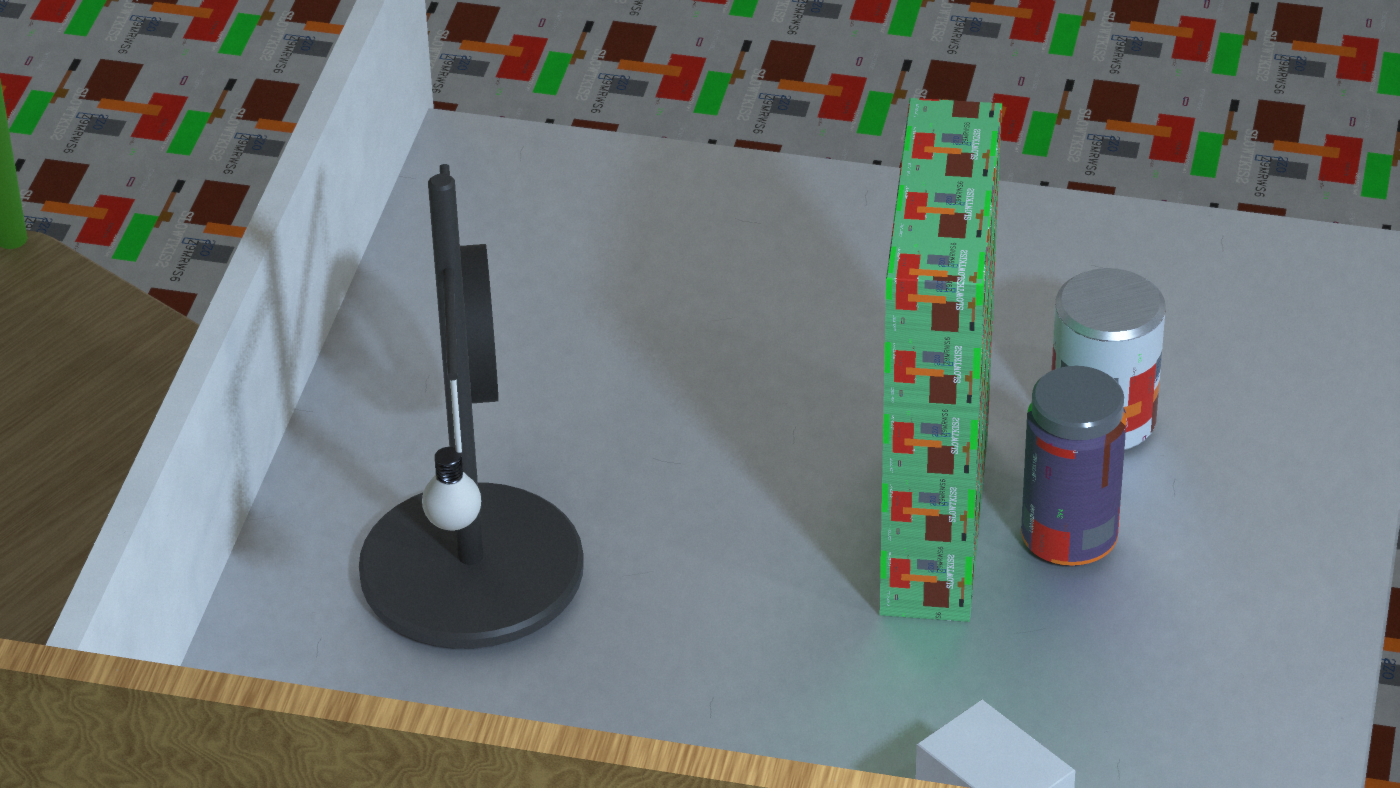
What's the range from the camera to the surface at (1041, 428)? around 2.56 meters
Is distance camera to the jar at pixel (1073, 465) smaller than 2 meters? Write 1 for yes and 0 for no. 0
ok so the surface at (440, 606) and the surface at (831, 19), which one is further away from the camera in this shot the surface at (831, 19)
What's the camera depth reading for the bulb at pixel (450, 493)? around 2.41 meters
